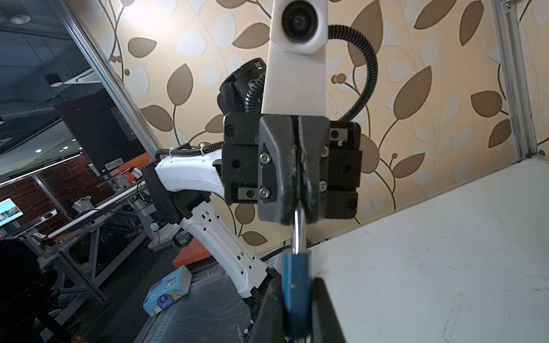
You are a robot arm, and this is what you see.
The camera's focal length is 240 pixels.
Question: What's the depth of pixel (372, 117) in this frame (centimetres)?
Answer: Around 67.0 centimeters

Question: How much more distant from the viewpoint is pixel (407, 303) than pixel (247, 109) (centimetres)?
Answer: Around 22.6 centimeters

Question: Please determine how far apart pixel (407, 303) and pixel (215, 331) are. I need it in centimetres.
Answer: Around 48.9 centimeters

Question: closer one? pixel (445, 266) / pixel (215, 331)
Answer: Pixel (445, 266)

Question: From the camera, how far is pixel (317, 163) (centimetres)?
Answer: Around 11.1 centimeters

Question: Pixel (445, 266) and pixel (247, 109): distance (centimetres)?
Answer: Around 52.5 centimeters

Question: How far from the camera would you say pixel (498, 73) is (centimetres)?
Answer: Around 58.4 centimeters

